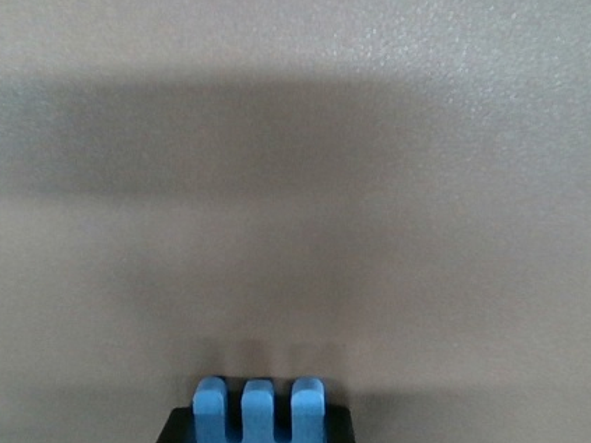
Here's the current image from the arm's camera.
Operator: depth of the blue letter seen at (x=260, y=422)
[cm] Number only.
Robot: 14.5
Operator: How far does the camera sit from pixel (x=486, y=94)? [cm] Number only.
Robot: 13.1
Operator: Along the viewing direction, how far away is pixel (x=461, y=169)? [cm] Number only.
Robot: 13.5
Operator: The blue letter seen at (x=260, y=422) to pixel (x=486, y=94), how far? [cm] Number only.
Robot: 10.3
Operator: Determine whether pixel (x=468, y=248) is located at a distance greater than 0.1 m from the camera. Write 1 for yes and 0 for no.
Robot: 1
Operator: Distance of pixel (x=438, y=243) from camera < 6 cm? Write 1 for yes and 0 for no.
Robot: 0
